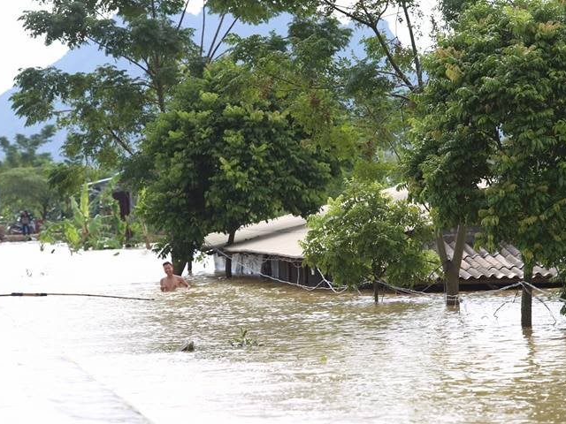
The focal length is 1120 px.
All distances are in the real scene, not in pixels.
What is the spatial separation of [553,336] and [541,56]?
3.58m

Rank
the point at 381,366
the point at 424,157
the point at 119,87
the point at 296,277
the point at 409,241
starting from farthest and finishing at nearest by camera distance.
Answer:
the point at 119,87
the point at 296,277
the point at 409,241
the point at 424,157
the point at 381,366

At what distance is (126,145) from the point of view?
34.7 m

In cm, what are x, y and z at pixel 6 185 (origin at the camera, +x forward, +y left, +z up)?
(7695, 1898, 179)

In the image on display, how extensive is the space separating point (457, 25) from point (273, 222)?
16.2 m

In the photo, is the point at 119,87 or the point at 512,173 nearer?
the point at 512,173

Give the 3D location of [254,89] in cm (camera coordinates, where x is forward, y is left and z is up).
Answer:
(2073, 53, 227)

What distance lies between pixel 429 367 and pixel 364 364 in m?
0.76

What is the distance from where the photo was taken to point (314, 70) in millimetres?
20167

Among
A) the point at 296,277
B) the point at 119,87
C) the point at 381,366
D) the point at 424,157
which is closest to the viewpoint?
the point at 381,366

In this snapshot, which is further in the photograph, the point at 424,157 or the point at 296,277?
the point at 296,277

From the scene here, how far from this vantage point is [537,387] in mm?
10398

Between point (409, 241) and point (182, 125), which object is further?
point (182, 125)

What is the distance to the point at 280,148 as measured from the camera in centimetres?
2672

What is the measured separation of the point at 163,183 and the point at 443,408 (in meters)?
18.5

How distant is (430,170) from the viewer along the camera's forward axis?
1395 centimetres

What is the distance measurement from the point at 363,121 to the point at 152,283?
9.03 m

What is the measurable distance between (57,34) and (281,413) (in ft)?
81.8

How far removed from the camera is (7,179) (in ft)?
252

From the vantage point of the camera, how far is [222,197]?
26469 mm

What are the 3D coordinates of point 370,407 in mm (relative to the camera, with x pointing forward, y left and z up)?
(9438, -744, -1655)

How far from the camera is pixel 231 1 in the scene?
20355 millimetres

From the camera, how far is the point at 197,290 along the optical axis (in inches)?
1002
